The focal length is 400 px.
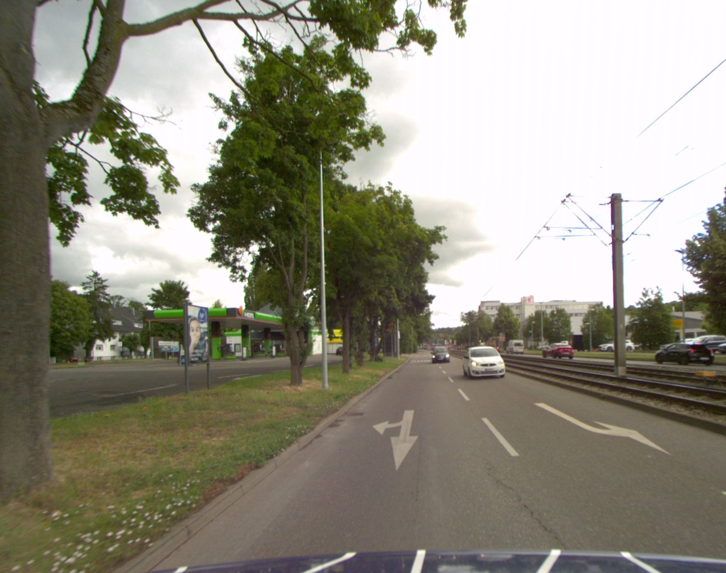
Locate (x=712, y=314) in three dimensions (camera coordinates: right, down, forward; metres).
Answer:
(22.59, 1.62, 22.75)

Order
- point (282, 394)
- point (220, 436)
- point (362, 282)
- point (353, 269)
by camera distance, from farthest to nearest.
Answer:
1. point (353, 269)
2. point (362, 282)
3. point (282, 394)
4. point (220, 436)

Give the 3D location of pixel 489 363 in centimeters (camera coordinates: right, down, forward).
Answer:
(599, 363, 1775)

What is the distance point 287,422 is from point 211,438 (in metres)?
1.78

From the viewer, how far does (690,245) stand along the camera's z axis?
22826mm

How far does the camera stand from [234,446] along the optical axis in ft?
20.5

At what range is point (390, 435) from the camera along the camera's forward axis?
7.45 m

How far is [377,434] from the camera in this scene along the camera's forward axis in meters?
7.64

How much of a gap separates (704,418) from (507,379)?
10936 millimetres

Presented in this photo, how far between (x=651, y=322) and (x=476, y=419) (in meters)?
42.8

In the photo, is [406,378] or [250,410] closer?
[250,410]

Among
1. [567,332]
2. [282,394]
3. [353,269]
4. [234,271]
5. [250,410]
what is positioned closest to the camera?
[250,410]

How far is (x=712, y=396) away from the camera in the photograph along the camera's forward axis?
901 cm

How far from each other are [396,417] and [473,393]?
500 centimetres

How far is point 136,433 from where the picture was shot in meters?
6.88

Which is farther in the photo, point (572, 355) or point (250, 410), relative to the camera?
point (572, 355)

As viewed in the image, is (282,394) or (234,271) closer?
(282,394)

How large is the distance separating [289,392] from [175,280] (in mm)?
63454

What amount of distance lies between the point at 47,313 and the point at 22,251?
8125 cm

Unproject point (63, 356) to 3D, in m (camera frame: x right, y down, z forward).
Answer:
(-50.97, 12.93, 76.42)

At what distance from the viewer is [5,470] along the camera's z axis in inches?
141

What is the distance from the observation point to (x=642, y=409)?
763cm

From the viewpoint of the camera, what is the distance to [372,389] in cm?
1532
